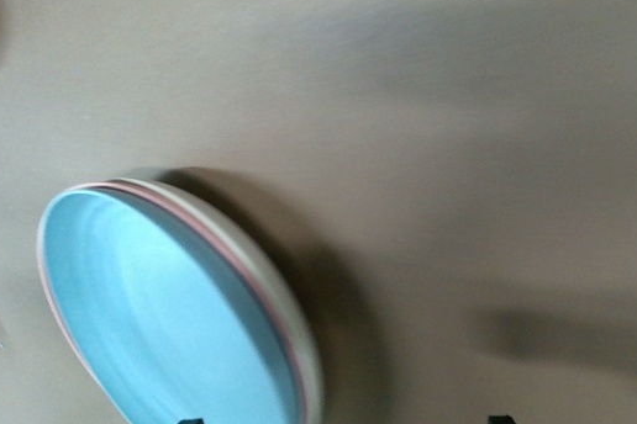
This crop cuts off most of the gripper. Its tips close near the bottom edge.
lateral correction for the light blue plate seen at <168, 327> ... left
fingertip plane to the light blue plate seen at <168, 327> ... 13.9 cm
